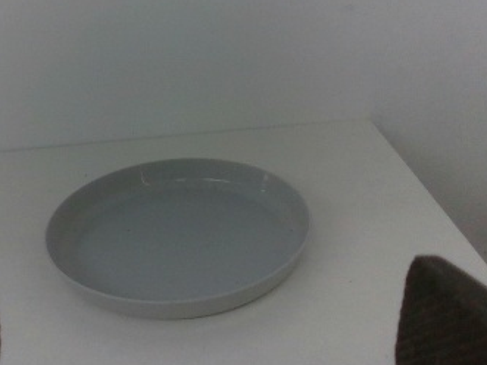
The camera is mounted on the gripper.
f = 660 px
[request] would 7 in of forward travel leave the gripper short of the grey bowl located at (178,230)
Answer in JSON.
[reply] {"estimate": true}
